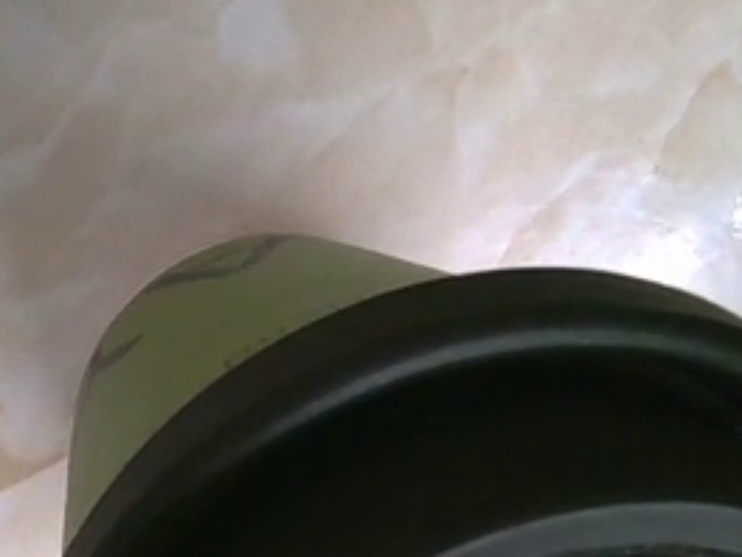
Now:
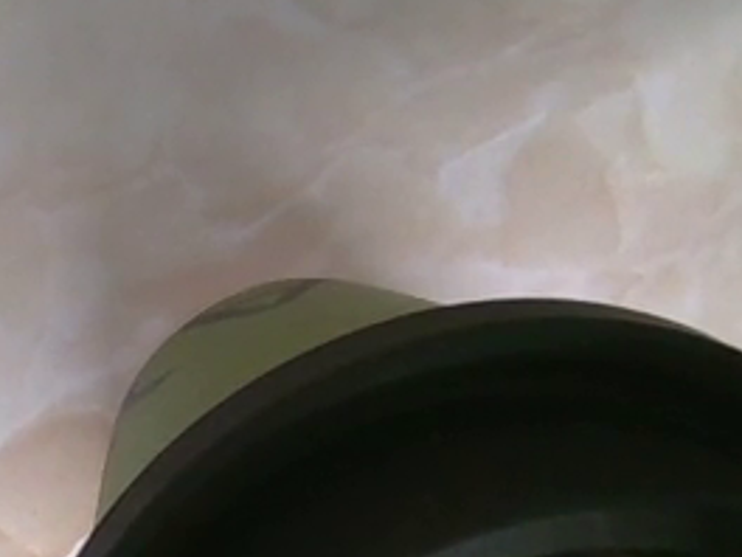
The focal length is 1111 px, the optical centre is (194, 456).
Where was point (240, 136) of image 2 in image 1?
out of view
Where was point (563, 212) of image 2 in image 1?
[361, 26]
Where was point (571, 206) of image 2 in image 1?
[368, 18]
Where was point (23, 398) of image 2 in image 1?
out of view
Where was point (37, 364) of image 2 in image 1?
out of view
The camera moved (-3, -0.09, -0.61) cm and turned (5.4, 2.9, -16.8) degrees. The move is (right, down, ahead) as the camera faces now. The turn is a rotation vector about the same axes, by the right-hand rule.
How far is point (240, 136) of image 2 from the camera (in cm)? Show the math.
Same point in image 1: out of view, so can't triangulate
Estimated depth ≈ 18.4 cm
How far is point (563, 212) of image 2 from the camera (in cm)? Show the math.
Same point in image 1: (361, 26)
Lens distortion: small
With the camera's turn undone = (361, 26) rotated by (-5.4, -2.9, 16.8) degrees = (398, 200)
Shift in x = 398 - 563 = -165 px
Pixels from centre = 398 - 194 = 204 px
Depth = (focal length * move right - pixels from centre * move ahead) / shift = (1111 * (-3) - 204 * (-0.61)) / (-165) = (-3333 - (-124.44)) / (-165) = -3208.56 / (-165) = 19.4 cm
